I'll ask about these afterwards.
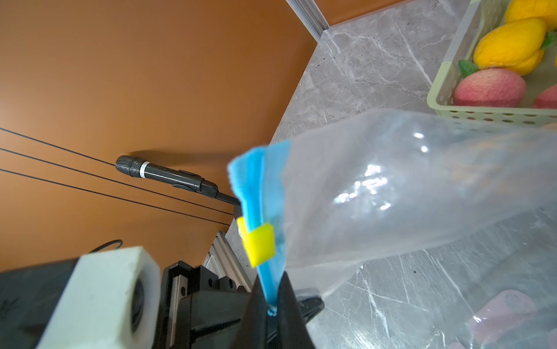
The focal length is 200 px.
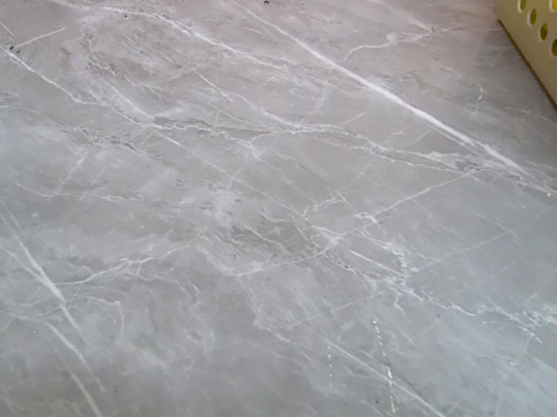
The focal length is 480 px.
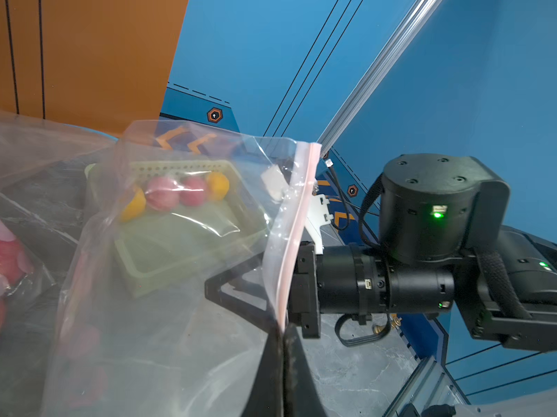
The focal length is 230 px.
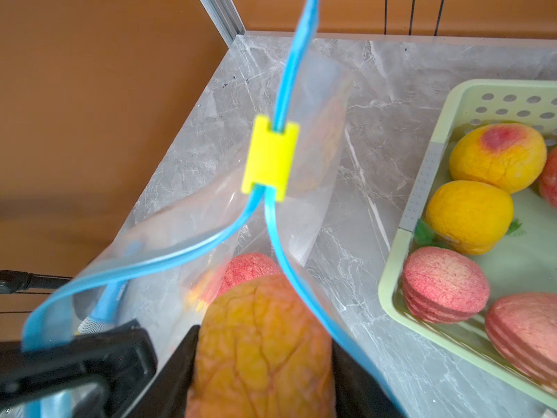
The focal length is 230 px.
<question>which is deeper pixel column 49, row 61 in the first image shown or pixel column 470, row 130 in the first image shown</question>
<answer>Pixel column 49, row 61 in the first image shown</answer>
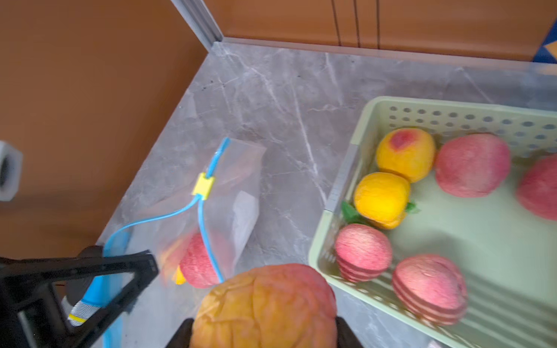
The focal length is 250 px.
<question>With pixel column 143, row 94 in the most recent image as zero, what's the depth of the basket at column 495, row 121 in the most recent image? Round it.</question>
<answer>Around -29cm</answer>
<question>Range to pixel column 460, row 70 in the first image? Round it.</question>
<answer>Around 26cm</answer>
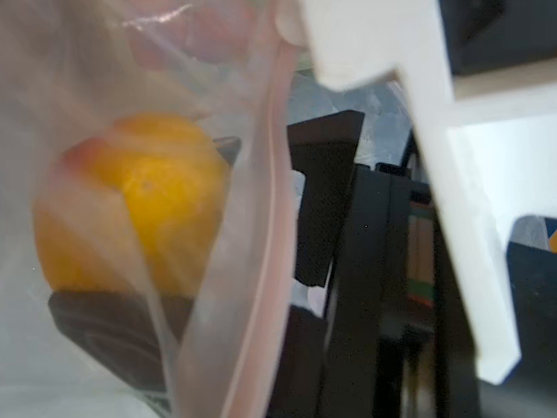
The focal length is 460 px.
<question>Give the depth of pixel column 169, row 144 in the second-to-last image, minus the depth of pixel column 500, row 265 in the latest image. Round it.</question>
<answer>45cm</answer>
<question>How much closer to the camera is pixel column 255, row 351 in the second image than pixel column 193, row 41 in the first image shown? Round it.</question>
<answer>31cm</answer>
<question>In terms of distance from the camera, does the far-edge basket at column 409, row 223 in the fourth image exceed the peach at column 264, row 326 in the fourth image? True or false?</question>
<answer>True</answer>
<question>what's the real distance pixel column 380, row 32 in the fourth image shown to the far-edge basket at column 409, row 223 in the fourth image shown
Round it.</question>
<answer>Around 35cm</answer>
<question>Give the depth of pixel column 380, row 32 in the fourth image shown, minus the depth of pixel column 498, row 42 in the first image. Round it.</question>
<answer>16cm</answer>
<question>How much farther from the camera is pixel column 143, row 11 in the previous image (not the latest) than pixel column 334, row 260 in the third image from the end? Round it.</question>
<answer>23cm</answer>
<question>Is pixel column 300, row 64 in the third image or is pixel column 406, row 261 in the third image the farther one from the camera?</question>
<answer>Pixel column 300, row 64 in the third image</answer>
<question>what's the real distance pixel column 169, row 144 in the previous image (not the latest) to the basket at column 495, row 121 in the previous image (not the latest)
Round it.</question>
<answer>Around 54cm</answer>
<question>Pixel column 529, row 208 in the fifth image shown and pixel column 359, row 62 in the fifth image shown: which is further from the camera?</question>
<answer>Pixel column 359, row 62 in the fifth image shown</answer>
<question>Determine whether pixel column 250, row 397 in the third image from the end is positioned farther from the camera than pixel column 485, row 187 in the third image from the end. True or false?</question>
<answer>False</answer>
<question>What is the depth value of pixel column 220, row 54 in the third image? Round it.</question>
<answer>Around 55cm</answer>
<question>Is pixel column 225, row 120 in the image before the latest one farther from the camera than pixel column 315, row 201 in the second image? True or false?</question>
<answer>True</answer>
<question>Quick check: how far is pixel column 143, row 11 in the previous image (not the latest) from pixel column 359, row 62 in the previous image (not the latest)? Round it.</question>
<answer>Around 45cm</answer>
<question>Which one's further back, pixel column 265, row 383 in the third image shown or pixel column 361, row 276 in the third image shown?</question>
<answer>Pixel column 361, row 276 in the third image shown</answer>
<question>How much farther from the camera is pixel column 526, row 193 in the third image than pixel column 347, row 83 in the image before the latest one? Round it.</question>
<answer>9cm</answer>
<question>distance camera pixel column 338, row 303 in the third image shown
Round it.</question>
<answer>Around 19cm</answer>
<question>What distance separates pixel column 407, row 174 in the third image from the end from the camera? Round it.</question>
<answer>Around 29cm</answer>
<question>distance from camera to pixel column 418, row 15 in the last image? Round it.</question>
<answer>Around 7cm</answer>
